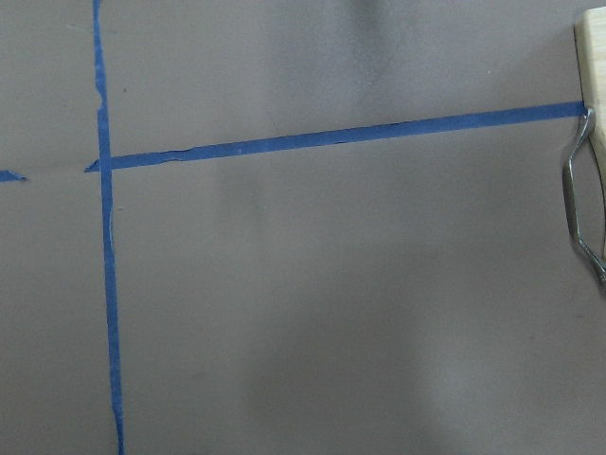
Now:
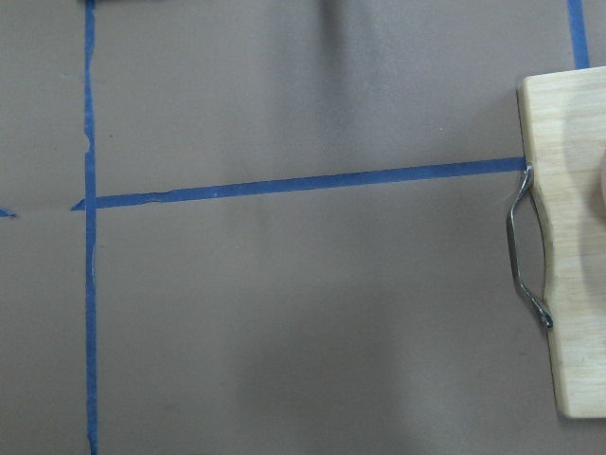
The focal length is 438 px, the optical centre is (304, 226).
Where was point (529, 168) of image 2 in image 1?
[590, 112]
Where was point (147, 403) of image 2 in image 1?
[173, 373]
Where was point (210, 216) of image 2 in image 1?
[235, 175]
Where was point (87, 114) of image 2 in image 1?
[98, 67]
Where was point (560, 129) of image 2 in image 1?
out of view
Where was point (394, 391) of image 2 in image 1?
[438, 358]
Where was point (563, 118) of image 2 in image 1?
out of view
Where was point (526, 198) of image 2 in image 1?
[585, 146]
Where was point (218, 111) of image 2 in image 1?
[240, 59]
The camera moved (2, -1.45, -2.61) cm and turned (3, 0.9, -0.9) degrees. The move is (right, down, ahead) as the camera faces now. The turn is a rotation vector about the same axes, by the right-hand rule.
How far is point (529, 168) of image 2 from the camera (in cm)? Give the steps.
Match in image 1: (590, 112)
Lens distortion: small
Without the rotation = (590, 112) rotated by (-3, -0.9, 0.9) degrees = (579, 142)
Shift in x = 579 - 529 = 50 px
Pixels from centre = 579 - 304 = 275 px
Depth = (focal length * move right - pixels from centre * move ahead) / shift = (438 * 2 - 275 * (-2.61)) / 50 = (876 - (-717.75)) / 50 = 1593.75 / 50 = 31.9 cm
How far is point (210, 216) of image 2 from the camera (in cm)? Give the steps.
Match in image 1: (235, 175)
Lens distortion: small
Without the rotation = (235, 175) rotated by (-3, -0.9, 0.9) degrees = (229, 197)
Shift in x = 229 - 210 = 19 px
Pixels from centre = 229 - 304 = -75 px
Depth = (focal length * move right - pixels from centre * move ahead) / shift = (438 * 2 - (-75) * (-2.61)) / 19 = (876 - 195.75) / 19 = 680.25 / 19 = 35.8 cm
